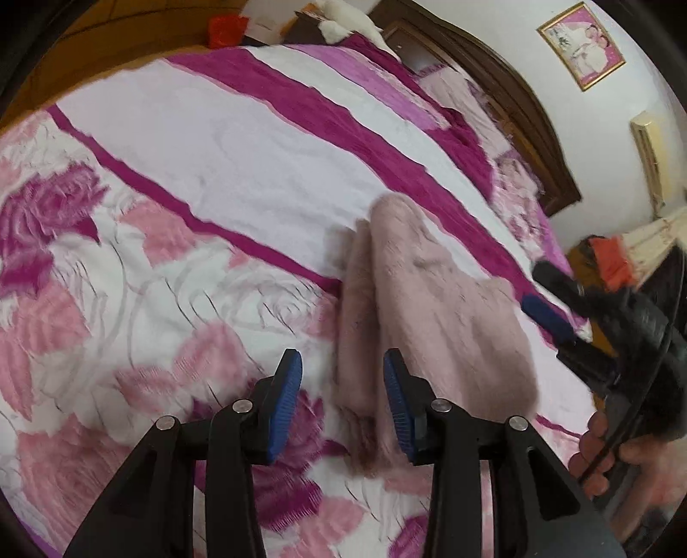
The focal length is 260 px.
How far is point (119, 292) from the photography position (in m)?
0.108

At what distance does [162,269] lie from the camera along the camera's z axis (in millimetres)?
130

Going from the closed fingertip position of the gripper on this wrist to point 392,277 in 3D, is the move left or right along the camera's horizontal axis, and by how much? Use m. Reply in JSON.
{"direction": "right", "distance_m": 0.031}

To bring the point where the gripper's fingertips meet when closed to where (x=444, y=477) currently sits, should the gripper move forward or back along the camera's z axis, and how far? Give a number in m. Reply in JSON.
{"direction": "back", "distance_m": 0.082}

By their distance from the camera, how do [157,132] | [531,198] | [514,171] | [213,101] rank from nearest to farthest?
[157,132] → [213,101] → [531,198] → [514,171]

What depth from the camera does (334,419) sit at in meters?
0.153

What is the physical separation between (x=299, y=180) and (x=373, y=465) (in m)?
0.240

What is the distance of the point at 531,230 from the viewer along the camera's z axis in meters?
0.744

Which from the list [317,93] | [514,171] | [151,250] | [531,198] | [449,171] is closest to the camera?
[151,250]

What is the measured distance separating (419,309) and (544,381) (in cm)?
44.7

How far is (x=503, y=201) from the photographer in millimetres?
693

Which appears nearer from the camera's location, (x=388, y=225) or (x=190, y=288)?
(x=190, y=288)

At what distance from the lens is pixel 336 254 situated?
0.217 meters

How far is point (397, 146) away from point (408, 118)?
28.5 cm

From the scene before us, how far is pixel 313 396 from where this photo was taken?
153 millimetres

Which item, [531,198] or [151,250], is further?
[531,198]

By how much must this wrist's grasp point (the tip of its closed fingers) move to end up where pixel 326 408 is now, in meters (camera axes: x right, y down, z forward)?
(-0.010, 0.041, 0.023)

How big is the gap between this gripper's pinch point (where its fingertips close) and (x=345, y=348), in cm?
4.1

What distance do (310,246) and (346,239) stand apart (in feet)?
0.131

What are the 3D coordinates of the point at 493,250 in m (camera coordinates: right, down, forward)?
(0.300, -0.076, 0.462)

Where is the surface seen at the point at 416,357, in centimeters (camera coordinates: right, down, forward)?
(4.1, 3.9, 14.1)

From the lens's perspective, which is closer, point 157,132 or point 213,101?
point 157,132

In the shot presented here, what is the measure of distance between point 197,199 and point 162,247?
0.050 metres

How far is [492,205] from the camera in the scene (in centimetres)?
63.5

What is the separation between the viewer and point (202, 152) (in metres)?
0.185

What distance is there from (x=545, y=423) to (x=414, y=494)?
15.09 inches

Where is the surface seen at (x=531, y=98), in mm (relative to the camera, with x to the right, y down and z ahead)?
(1262, -1271, 1077)
